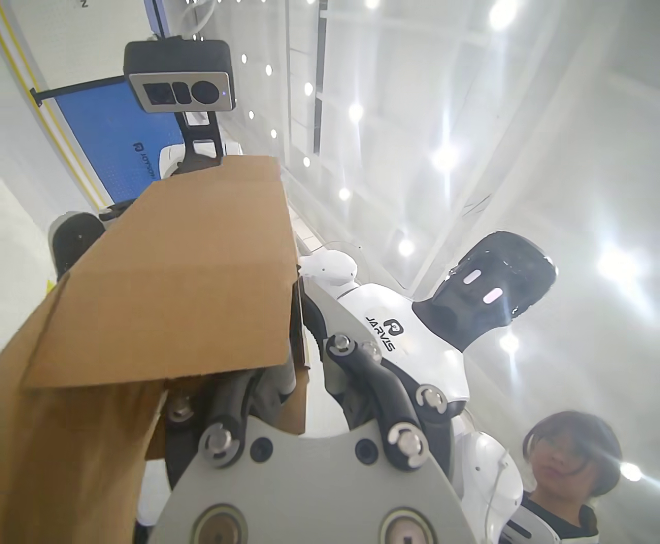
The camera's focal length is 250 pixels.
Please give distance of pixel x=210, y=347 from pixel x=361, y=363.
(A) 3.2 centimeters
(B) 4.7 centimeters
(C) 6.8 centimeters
B
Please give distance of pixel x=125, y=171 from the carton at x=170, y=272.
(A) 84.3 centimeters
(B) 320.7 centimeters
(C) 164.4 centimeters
B
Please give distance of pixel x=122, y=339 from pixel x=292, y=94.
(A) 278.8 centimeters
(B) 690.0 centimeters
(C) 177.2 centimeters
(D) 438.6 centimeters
B
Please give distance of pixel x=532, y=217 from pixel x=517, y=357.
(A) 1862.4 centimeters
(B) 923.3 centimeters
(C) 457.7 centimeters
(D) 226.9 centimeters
D
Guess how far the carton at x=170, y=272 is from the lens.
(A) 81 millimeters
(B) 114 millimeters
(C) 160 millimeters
A
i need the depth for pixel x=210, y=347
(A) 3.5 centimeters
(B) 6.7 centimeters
B
